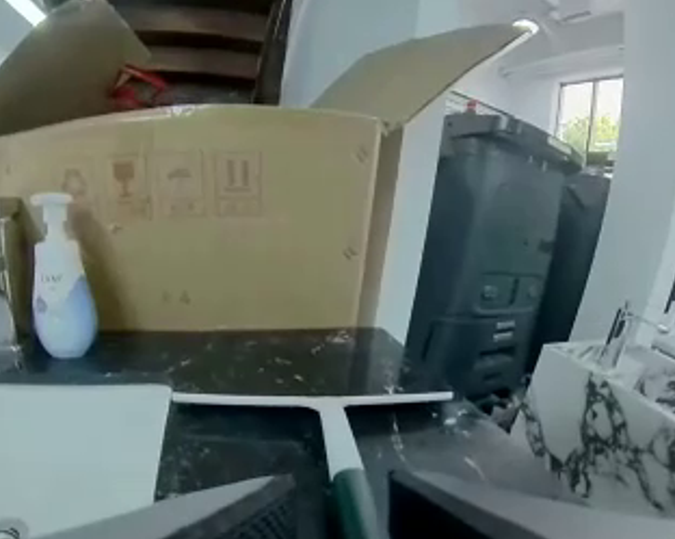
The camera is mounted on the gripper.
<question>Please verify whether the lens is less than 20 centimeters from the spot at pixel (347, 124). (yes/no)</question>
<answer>no</answer>
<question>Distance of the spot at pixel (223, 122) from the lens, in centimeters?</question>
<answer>32.0 centimeters</answer>
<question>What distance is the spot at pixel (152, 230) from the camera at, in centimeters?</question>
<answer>33.9 centimeters</answer>
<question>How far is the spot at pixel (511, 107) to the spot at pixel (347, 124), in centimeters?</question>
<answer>649.2 centimeters</answer>
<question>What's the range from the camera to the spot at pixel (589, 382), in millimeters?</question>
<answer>530 millimeters</answer>
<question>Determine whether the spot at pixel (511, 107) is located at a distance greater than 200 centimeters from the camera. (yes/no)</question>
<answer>yes</answer>
